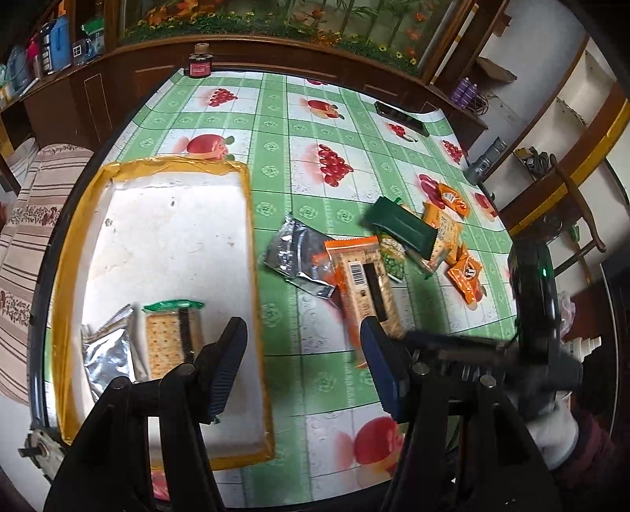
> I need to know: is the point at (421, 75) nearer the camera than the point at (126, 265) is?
no
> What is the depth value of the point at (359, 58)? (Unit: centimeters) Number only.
94.8
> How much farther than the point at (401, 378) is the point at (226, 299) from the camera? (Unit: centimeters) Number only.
14.7
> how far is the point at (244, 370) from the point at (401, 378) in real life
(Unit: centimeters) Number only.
15.8
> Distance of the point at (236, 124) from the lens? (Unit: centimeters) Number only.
34.9
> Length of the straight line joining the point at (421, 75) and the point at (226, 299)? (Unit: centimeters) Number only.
166.7
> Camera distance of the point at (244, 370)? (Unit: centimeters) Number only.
19.2
